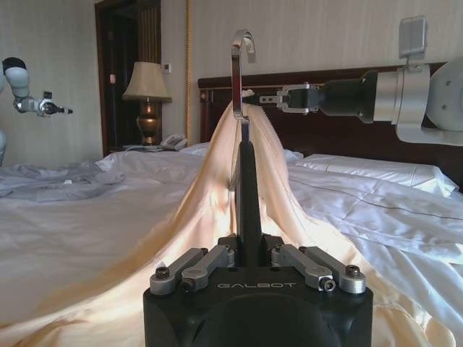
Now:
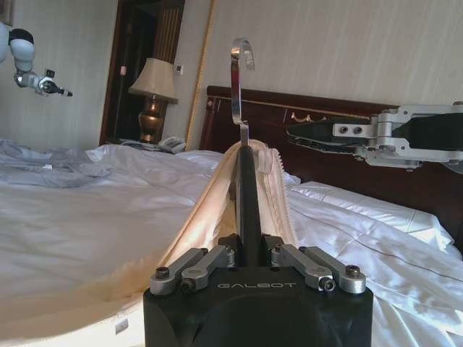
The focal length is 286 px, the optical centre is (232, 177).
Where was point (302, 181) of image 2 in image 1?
[304, 156]
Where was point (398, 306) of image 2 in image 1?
[404, 250]
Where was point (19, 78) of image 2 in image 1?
[19, 104]
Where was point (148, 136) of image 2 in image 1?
[149, 138]
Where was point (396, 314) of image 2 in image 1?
[403, 256]
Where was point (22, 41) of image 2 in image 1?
[16, 69]
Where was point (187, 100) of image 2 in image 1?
[180, 96]
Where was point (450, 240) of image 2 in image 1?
[454, 187]
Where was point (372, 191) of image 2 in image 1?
[374, 153]
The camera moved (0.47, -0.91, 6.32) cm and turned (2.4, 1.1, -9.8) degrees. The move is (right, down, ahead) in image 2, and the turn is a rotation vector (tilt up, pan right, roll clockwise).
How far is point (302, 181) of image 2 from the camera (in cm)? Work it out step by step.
Match in image 1: (304, 156)
Lens distortion: small
Without the rotation = (304, 156) rotated by (-2.4, -1.1, 9.8) degrees = (300, 180)
Shift in x = 300 - 302 = -2 px, too small to triangulate
Depth by eye ≈ 188.8 cm
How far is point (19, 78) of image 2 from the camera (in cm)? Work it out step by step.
Match in image 1: (19, 104)
Lens distortion: small
Without the rotation = (19, 104) rotated by (-2.4, -1.1, 9.8) degrees = (28, 80)
Shift in x = 28 - 19 = 9 px, too small to triangulate
Depth by eye ≈ 169.1 cm
